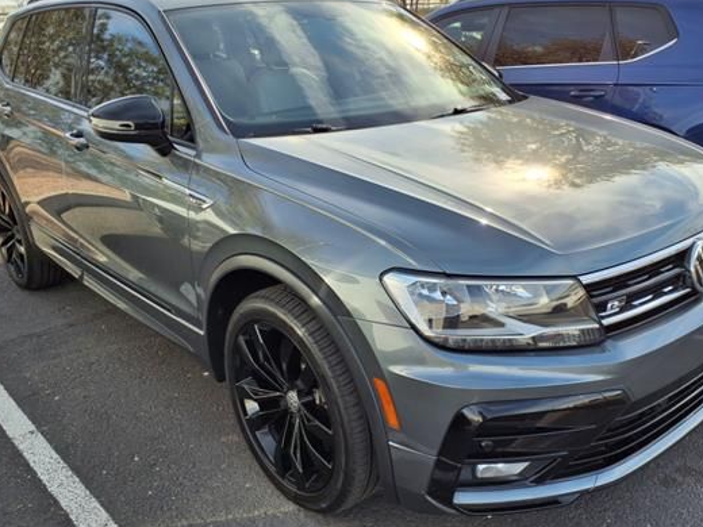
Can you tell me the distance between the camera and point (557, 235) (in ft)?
6.62

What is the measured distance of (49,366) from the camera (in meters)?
3.83

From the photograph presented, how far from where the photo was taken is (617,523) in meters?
2.41

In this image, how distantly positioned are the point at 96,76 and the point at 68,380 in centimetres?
150

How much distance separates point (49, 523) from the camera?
263 centimetres

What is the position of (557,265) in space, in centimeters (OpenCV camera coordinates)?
(56, 1, 194)

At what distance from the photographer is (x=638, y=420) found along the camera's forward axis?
83.1 inches

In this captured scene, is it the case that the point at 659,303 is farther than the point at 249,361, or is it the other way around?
the point at 249,361

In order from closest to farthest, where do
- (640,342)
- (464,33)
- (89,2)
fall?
(640,342) → (89,2) → (464,33)

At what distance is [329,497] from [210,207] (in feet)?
3.56

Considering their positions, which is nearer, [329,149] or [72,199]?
[329,149]

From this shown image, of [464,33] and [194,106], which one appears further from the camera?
[464,33]

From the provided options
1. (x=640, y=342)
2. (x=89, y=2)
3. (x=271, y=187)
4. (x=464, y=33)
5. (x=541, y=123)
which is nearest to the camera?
(x=640, y=342)

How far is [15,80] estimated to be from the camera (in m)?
4.36

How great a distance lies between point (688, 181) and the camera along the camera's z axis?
2.45m

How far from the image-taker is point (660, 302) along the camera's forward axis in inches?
82.4

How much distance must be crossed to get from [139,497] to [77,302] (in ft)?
7.39

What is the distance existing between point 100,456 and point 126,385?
1.96 feet

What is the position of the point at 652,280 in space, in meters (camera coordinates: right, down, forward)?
(0.88, 0.05, 2.08)

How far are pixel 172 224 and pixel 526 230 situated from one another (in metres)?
1.43

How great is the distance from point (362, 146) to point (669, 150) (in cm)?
117

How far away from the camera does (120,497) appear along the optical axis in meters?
2.74

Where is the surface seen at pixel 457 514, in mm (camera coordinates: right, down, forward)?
(304, 719, 2053)
